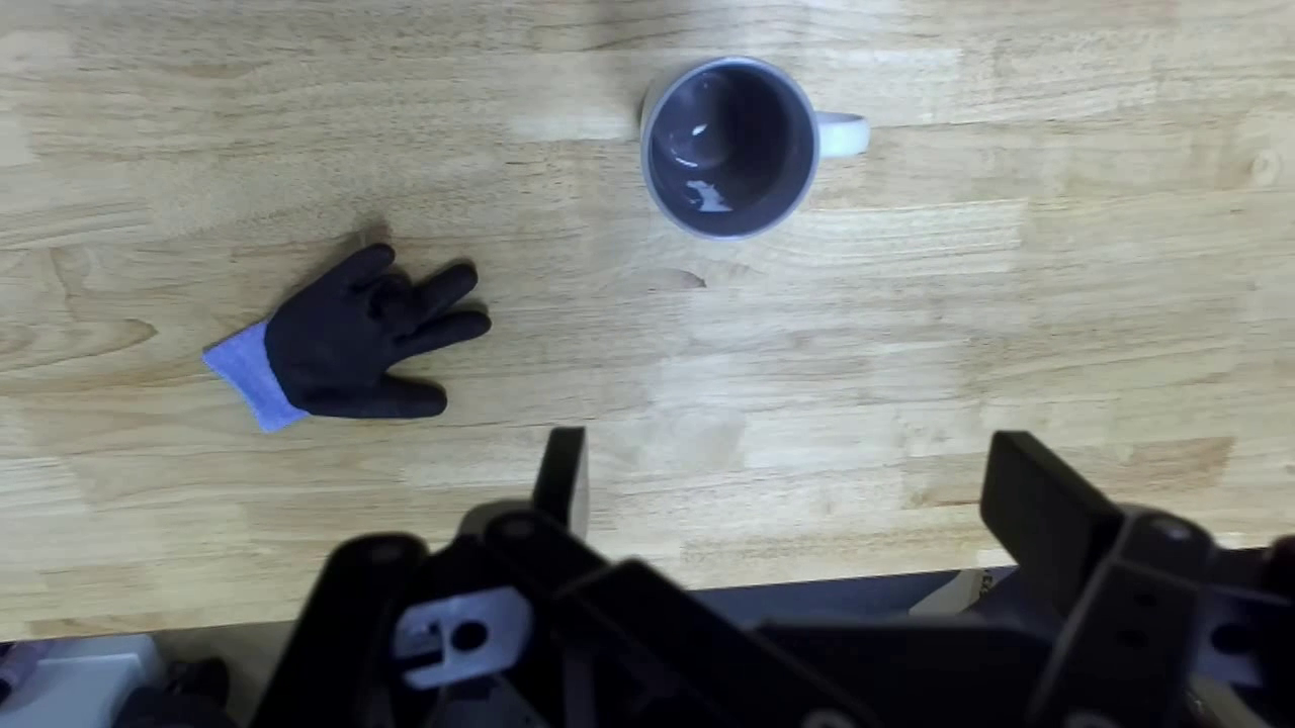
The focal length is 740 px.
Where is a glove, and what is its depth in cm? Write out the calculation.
Position in the image: (308, 362)
Edges: (315, 280), (407, 417)
Span in the image = √((407 - 315)² + (417 - 280)²) = 165 px
Actual span ≈ 11.1 cm
Distance = focal length · actual span / span in the image = 740 · 11.1 / 165 = 49.8 cm
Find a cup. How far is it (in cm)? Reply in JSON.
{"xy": [735, 134], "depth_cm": 45.6}
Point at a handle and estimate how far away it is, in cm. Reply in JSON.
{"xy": [843, 127], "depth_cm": 36.9}
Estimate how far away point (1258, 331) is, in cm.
55.9
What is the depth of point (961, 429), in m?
0.58
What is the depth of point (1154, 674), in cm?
7.8
